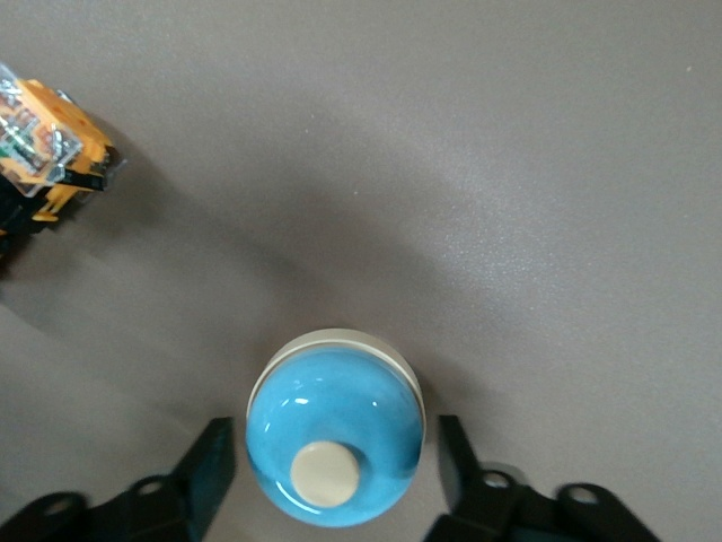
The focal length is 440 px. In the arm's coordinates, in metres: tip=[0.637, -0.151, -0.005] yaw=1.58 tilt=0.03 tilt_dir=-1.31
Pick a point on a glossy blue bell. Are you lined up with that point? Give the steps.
Glossy blue bell: pixel (336, 435)
Going straight down, the gripper lands at: (334, 431)
Gap right in the image ≈ 0.003 m
Gap up in the image ≈ 0.017 m
Image right, in the arm's axes = (cos(yaw), sin(yaw)) = (cos(1.58), sin(1.58)) = (-0.009, 1.000)
Image up, in the arm's axes = (-sin(yaw), cos(yaw)) = (-1.000, -0.009)
Move = gap right * image right + gap up * image up = 0.003 * (-0.009, 1.000) + 0.017 * (-1.000, -0.009) = (-0.017, 0.003) m
Goal = tip + move = (0.637, -0.151) + (-0.017, 0.003) = (0.620, -0.148) m
Distance to move = sqrt((-0.017)^2 + 0.003^2) = 0.017 m
Lined up (within 0.02 m)? 0.017 < 0.02, so yes
